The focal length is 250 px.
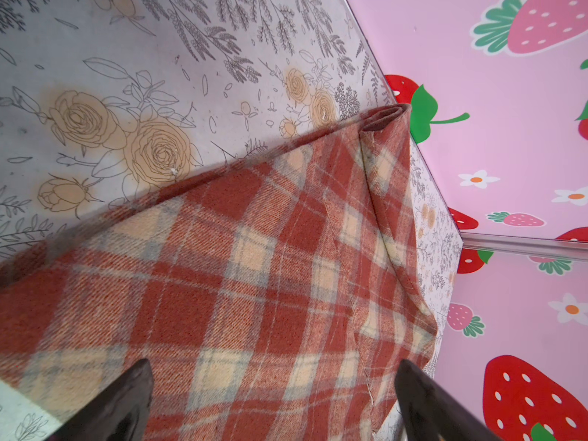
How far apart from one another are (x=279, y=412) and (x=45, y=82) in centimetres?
29.7

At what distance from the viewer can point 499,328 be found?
62.7 cm

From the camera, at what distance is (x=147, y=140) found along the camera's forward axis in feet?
0.494

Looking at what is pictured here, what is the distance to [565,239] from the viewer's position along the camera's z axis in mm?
602

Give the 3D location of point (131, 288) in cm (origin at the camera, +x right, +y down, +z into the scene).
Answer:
(-10.1, 3.9, 14.3)

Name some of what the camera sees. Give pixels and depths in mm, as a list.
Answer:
- plaid cloth [238,286]: 199 mm

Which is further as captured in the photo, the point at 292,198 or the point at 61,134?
the point at 292,198

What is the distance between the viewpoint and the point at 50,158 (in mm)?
119

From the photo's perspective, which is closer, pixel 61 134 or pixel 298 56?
pixel 61 134

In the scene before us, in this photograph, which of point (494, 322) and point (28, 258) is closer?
point (28, 258)

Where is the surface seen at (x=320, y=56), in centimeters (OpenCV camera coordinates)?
(2.4, -15.3, 25.6)

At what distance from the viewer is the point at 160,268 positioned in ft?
0.511

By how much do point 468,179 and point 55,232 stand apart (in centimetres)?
62.9

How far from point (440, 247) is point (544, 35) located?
0.374m

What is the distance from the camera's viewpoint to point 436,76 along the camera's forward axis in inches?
14.22

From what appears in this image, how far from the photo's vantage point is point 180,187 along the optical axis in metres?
0.164

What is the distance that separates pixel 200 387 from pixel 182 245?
0.338 feet

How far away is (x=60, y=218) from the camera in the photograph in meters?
0.122
